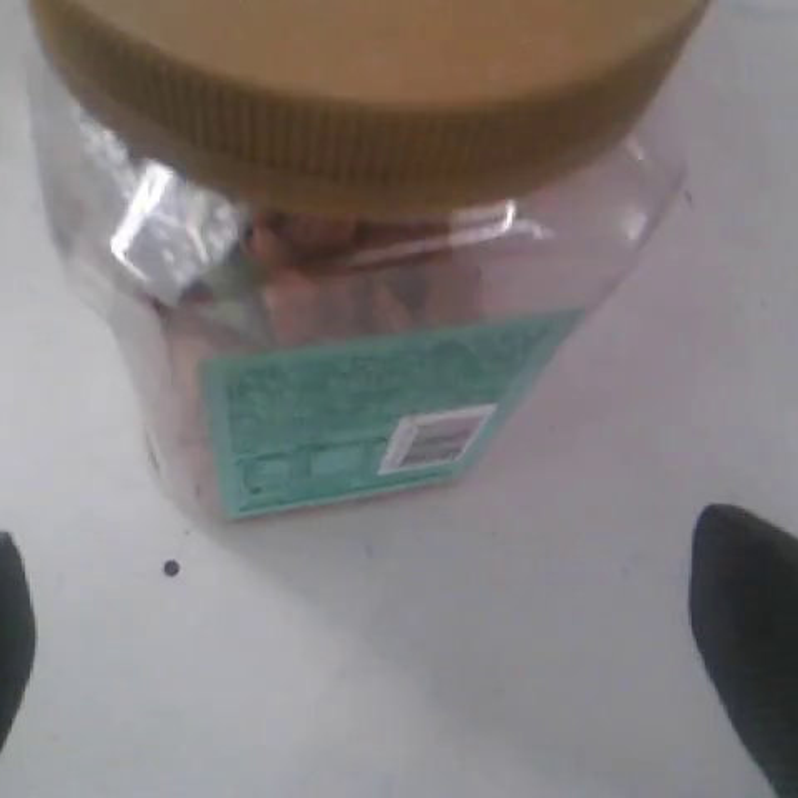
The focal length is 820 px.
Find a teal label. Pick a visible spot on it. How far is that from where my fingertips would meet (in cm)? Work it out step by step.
Where the fingertips would meet: pixel (355, 593), depth ≈ 12.0 cm
Teal label: pixel (366, 416), depth ≈ 15.1 cm
Forward = object depth - fingertip depth = 15.1 - 12.0 = 3.1 cm
Right of the fingertips ≈ 0.2 cm
Down from the fingertips ≈ -2.4 cm
Total distance = sqrt(forward^2 + right^2 + down^2) = sqrt(3.1^2 + 0.2^2 + (-2.4)^2) = 3.9 cm
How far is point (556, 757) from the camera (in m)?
0.205
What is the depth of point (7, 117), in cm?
27.8
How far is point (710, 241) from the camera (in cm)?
28.3
